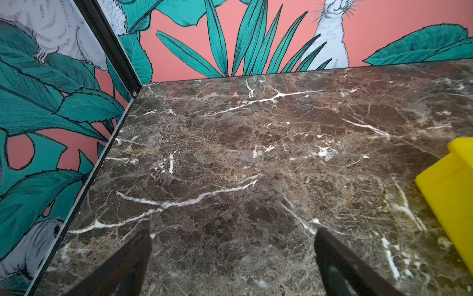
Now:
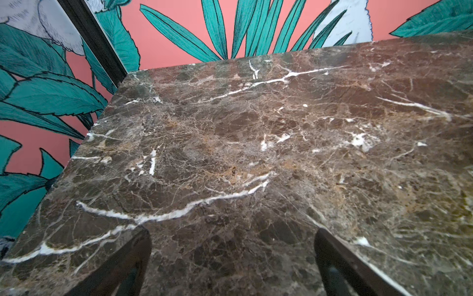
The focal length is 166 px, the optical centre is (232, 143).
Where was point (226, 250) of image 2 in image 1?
[226, 226]
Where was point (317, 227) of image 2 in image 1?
[287, 211]
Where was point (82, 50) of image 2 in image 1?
[106, 66]
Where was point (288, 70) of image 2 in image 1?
[277, 91]
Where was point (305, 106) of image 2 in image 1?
[288, 123]
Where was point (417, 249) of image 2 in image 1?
[348, 226]
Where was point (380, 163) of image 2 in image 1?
[335, 170]
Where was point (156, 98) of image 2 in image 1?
[169, 110]
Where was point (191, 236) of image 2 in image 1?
[202, 216]
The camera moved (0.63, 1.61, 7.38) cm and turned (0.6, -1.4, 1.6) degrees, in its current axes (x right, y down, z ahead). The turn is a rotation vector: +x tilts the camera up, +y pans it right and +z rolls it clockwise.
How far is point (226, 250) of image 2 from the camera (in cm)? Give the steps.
In image 1: (226, 226)
Lens distortion: small, but non-square pixels can throw off triangulation
Depth by eye ≈ 15.0 cm
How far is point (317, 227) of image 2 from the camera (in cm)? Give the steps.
In image 1: (287, 211)
Lens distortion: small, but non-square pixels can throw off triangulation
Depth by eye ≈ 15.3 cm
